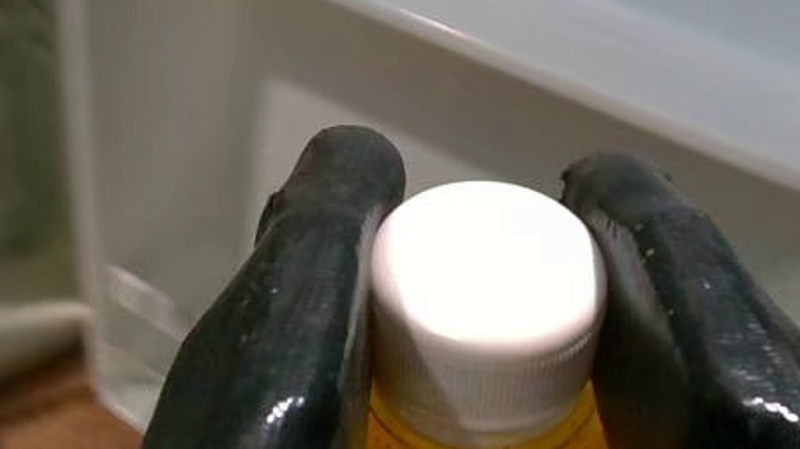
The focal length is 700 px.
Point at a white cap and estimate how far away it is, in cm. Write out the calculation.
Pixel: (488, 272)
Endpoints: (488, 182), (488, 448)
Apparent span = 448 - 182 = 266 px
Physical span: about 3.1 cm
Distance from the camera = focal length * physical span / apparent span = 700 * 3.1 / 266 = 8.2 cm
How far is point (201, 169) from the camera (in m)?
0.385
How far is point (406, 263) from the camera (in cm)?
7.6
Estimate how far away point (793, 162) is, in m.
0.207
